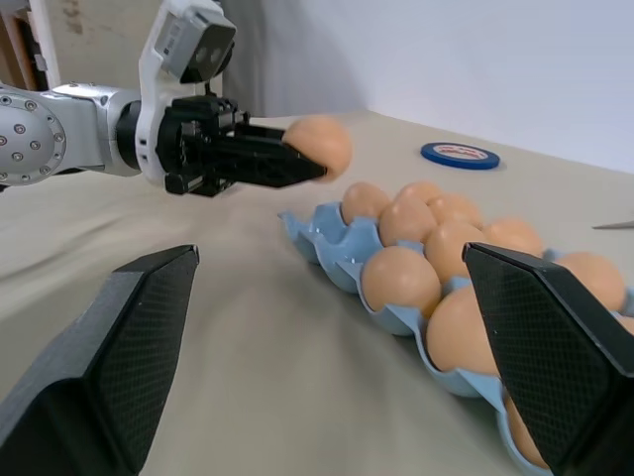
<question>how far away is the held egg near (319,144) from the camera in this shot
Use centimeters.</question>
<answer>23.4cm</answer>
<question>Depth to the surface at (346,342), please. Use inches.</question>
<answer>8.6in</answer>
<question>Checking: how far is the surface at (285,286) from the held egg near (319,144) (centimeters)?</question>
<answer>9.7cm</answer>
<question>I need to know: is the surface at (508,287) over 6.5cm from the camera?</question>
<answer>yes</answer>
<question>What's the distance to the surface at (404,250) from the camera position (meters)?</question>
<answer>0.220m</answer>
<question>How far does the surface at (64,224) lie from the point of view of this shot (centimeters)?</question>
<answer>32.8cm</answer>
